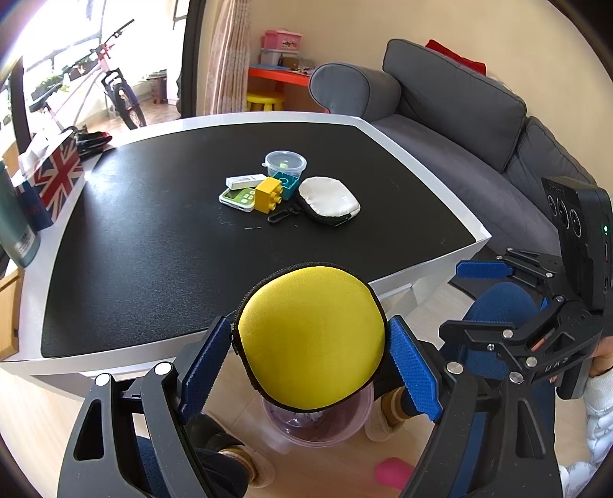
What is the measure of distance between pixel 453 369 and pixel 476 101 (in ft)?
4.074

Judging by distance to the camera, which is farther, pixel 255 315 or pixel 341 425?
pixel 341 425

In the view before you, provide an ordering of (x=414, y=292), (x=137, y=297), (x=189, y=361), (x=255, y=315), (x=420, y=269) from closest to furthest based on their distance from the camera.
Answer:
1. (x=189, y=361)
2. (x=255, y=315)
3. (x=137, y=297)
4. (x=420, y=269)
5. (x=414, y=292)

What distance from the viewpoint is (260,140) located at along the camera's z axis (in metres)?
0.403

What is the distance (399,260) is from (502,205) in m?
0.627

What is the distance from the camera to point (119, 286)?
0.176 meters

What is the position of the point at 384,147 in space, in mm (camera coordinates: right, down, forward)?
(180, -272, 503)

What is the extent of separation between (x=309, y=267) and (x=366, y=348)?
0.047 metres

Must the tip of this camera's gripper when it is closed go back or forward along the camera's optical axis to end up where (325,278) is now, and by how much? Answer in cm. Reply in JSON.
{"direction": "back", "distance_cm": 2.0}

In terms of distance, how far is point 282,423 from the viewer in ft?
1.561

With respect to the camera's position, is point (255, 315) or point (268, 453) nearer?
point (255, 315)

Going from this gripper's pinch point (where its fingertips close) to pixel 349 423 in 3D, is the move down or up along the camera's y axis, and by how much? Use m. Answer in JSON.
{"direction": "down", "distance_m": 0.286}

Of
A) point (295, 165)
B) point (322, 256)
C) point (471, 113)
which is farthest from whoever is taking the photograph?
point (471, 113)

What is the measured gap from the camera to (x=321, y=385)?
3.84 inches

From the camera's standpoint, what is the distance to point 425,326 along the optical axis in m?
0.733

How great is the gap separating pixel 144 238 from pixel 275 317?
212 millimetres

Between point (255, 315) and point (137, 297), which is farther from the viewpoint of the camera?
point (137, 297)

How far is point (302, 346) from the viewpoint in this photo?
10.0 centimetres

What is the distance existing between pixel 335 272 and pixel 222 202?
21.1 centimetres

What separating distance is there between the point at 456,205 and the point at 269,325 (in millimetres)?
462

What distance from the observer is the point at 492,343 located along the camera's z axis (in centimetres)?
10.3

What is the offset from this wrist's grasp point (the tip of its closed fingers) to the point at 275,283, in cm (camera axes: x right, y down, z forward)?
(-1.6, -2.4, -2.3)

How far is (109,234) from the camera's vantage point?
0.684ft

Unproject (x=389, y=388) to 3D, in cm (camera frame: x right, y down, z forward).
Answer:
(20.5, 32.8, 51.5)

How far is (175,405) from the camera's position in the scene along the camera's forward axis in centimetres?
5.7

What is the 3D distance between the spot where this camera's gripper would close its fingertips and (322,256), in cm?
12.5

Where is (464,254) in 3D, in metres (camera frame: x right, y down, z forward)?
(0.262, -0.009, 0.336)
